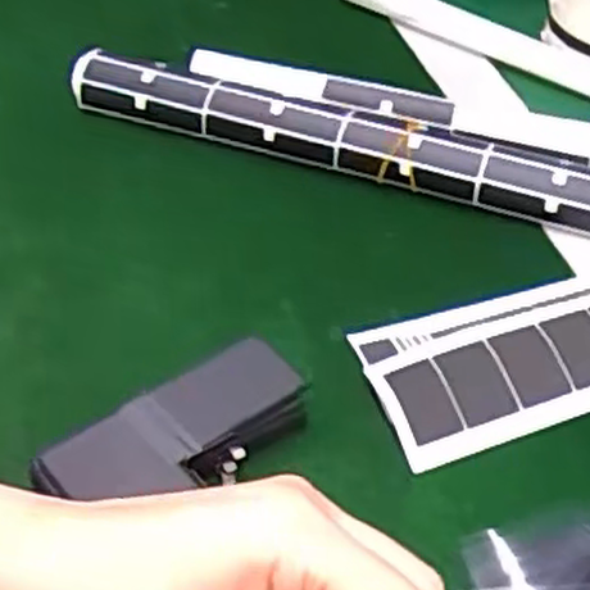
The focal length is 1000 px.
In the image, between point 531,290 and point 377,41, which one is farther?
point 377,41

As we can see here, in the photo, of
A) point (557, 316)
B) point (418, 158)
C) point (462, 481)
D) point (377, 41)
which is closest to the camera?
point (462, 481)

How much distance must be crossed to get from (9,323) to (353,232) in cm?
16.1

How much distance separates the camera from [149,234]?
1.555 ft

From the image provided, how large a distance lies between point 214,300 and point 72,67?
0.180 metres

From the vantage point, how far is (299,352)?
0.437 m

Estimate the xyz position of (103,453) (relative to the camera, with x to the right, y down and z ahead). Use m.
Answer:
(-0.067, 0.056, 0.359)

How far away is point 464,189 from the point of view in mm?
492

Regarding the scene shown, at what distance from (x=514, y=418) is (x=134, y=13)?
392mm

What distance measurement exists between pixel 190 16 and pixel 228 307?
0.910 feet

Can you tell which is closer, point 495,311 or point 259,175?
point 495,311

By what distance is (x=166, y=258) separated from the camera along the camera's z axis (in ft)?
1.523

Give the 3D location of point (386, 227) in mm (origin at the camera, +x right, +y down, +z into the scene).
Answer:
(45, -33, 484)

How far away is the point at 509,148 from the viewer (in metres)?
0.502

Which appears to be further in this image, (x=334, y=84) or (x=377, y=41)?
(x=377, y=41)

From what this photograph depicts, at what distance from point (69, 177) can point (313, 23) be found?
22.0cm

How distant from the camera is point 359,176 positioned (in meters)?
0.506

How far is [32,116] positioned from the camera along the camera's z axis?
1.772 ft

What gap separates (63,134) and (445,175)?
0.200 metres

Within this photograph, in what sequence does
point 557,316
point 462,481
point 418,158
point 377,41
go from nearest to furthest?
point 462,481, point 557,316, point 418,158, point 377,41

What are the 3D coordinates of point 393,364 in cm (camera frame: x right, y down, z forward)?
(4.0, 2.9, 41.1)

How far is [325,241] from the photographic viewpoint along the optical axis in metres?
0.475

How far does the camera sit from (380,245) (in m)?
0.473
